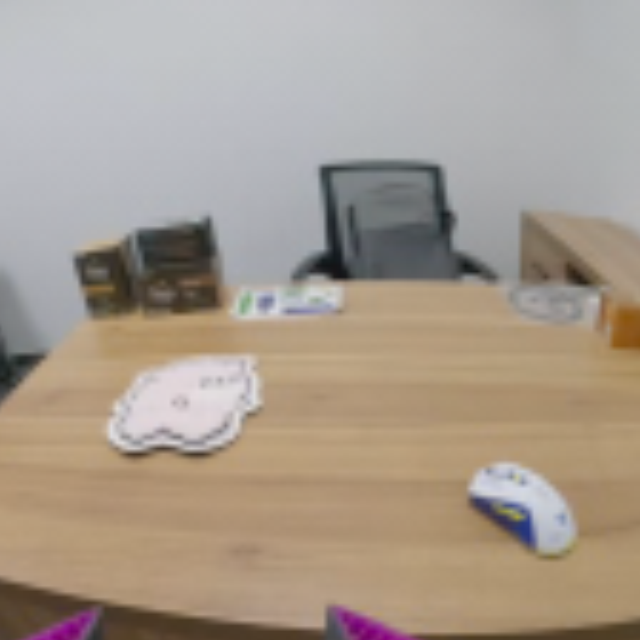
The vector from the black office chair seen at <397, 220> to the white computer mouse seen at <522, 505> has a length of 48 inches.
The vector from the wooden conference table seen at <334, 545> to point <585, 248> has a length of 47 inches.
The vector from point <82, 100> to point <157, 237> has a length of 56 inches.
